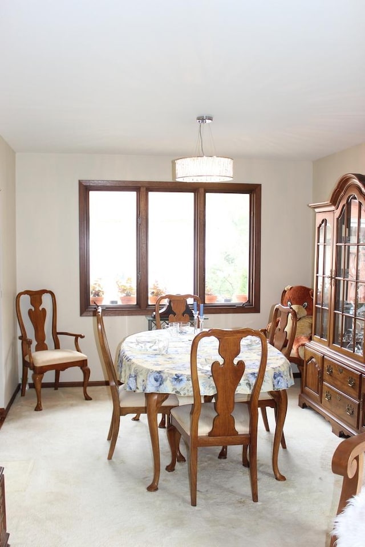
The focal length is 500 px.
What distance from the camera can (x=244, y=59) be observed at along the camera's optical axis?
2521 millimetres

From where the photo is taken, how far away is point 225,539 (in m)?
2.57

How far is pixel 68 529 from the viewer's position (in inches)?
104

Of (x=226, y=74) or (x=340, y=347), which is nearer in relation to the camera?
(x=226, y=74)

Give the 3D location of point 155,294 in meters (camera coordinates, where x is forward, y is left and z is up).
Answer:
(5.54, 0.30, -0.24)

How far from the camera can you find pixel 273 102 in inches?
129

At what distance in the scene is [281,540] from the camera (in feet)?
8.43

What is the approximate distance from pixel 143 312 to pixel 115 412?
6.86 feet

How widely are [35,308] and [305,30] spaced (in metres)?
3.89

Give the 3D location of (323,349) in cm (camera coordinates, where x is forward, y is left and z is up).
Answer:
(430, -121, -65)

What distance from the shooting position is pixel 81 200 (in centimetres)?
529

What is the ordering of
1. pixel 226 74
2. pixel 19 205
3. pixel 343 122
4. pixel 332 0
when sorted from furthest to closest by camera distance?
1. pixel 19 205
2. pixel 343 122
3. pixel 226 74
4. pixel 332 0

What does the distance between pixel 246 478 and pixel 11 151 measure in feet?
12.1

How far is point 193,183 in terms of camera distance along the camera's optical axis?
544 centimetres

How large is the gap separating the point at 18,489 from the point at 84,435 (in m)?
0.92

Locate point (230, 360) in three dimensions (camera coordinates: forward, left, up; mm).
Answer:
(2760, -263, -483)

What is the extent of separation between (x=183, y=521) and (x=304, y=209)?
12.7 ft

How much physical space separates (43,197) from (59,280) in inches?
35.0

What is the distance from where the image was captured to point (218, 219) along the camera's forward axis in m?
5.61

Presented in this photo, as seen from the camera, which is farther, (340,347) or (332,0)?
(340,347)

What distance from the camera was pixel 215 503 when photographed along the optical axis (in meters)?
2.93

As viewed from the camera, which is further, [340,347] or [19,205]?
[19,205]

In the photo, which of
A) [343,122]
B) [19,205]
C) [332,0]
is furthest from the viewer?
[19,205]
